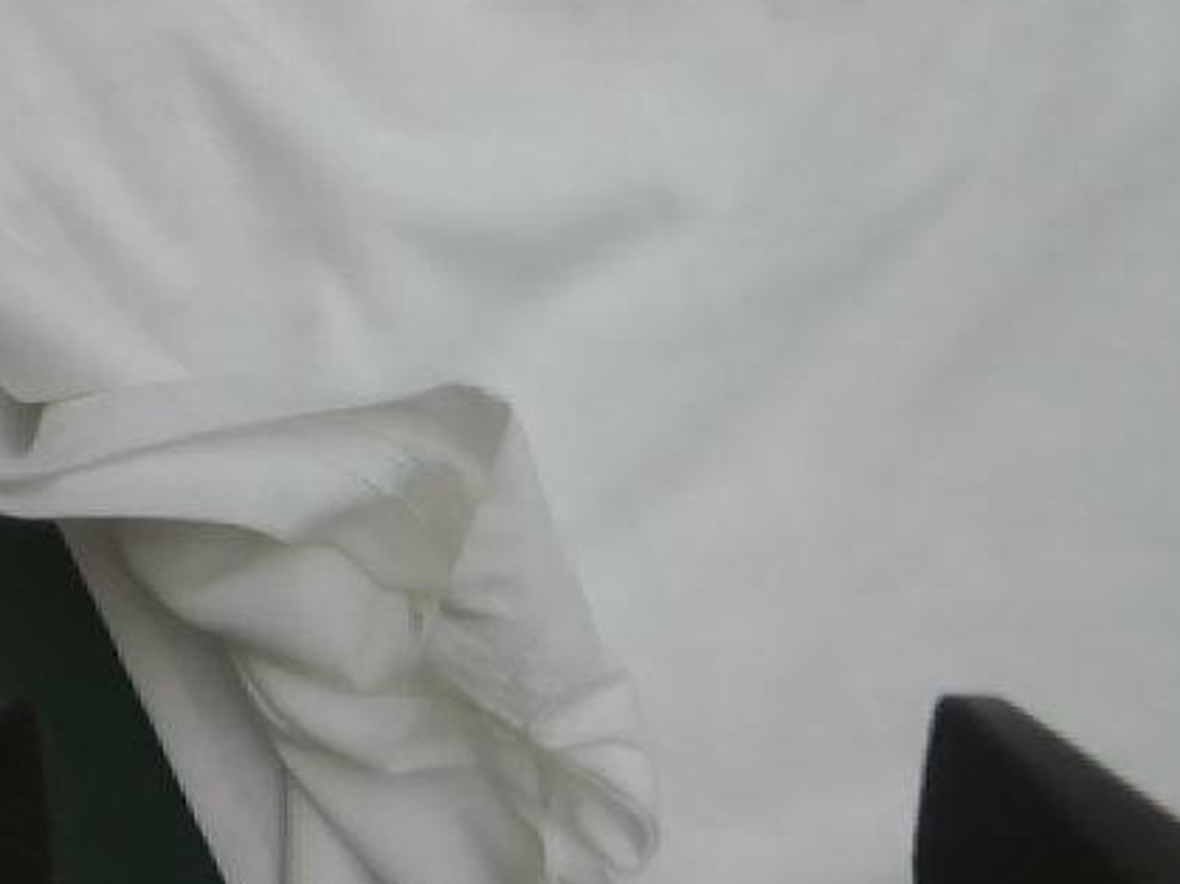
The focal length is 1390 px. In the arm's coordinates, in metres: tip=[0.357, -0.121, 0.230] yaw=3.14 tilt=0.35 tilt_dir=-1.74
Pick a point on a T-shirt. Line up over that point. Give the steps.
T-shirt: pixel (595, 316)
Where the gripper would land: (444, 576)
Gap right in the image: about 0.031 m
Gap up in the image: about 0.049 m
Image right, in the arm's axes = (cos(yaw), sin(yaw)) = (cos(3.14), sin(3.14)) = (-1.000, 0.002)
Image up, in the arm's axes = (-sin(yaw), cos(yaw)) = (-0.002, -1.000)
Move = gap right * image right + gap up * image up = 0.031 * (-1.000, 0.002) + 0.049 * (-0.002, -1.000) = (-0.031, -0.049) m
Goal = tip + move = (0.357, -0.121) + (-0.031, -0.049) = (0.326, -0.170) m
Distance to move = sqrt((-0.031)^2 + (-0.049)^2) = 0.058 m
Lined up before moving (within 0.02 m)? 0.058 >= 0.02, so no
